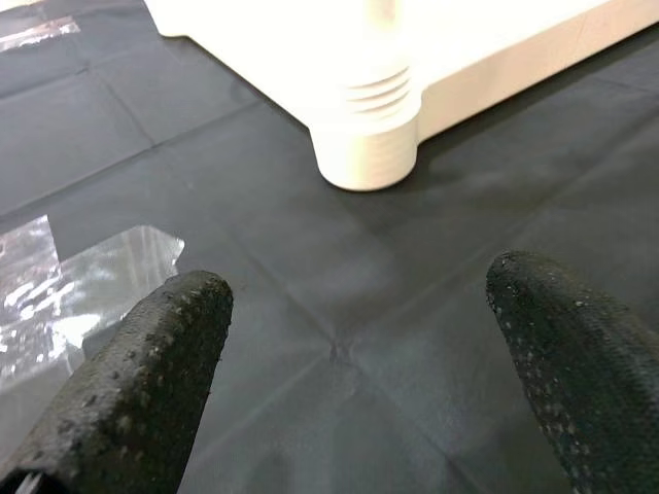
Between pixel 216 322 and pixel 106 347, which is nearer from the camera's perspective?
pixel 106 347

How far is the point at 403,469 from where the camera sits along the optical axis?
130 millimetres

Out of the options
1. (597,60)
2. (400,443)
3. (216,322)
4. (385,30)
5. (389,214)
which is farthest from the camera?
(597,60)

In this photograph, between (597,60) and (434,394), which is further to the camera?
(597,60)

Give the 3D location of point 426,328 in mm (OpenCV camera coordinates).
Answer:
(37, 32, 163)

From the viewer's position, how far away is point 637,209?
0.631 ft

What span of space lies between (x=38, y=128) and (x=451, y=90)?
308 mm

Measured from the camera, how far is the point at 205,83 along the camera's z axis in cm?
34.1

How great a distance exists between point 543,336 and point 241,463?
0.107 m

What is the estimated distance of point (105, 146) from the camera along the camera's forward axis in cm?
28.9

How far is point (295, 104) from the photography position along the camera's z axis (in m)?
0.268

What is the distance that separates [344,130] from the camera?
198 millimetres

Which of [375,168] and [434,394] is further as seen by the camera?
[375,168]

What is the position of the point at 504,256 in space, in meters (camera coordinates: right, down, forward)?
(0.038, 0.002, 0.092)

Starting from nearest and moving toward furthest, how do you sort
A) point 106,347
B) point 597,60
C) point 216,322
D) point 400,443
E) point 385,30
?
point 106,347 < point 216,322 < point 400,443 < point 385,30 < point 597,60

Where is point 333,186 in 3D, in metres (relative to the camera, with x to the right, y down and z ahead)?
(0.000, -0.033, 0.230)

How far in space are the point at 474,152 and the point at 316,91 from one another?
0.099m

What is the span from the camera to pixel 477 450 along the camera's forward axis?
13.1 cm

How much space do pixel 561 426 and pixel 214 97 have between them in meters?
0.318

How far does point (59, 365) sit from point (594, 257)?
228 mm

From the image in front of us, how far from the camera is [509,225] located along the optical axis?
19.5 cm

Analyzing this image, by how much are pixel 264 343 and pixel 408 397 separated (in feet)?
0.194

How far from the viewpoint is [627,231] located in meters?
0.184
